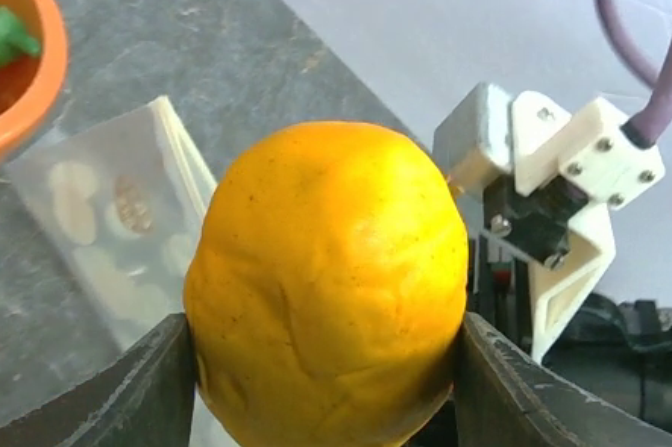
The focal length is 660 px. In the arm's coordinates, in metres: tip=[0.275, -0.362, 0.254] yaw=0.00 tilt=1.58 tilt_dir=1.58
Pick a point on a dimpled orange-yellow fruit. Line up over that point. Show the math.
Dimpled orange-yellow fruit: pixel (325, 284)
Going straight down, the gripper lands at: (325, 330)
Offset right in the picture ≈ -0.020 m
Offset up in the picture ≈ -0.015 m, ignoring height (the point only appears above the landing spot because of the viewpoint)
Picture right, in the arm's axes = (cos(yaw), sin(yaw)) = (cos(0.00), sin(0.00)) = (1.000, 0.000)
Picture up, in the arm's axes = (-sin(yaw), cos(yaw)) = (0.000, 1.000)
Move = offset right × picture right + offset up × picture up = -0.020 × (1.000, 0.000) + (-0.015) × (0.000, 1.000) = (-0.020, -0.015) m
Target = tip + move = (0.275, -0.362) + (-0.020, -0.015) = (0.255, -0.377) m
Length of the move = √((-0.020)² + (-0.015)²) = 0.025 m
Lined up before moving (within 0.02 m)? 0.025 ≥ 0.02, so no
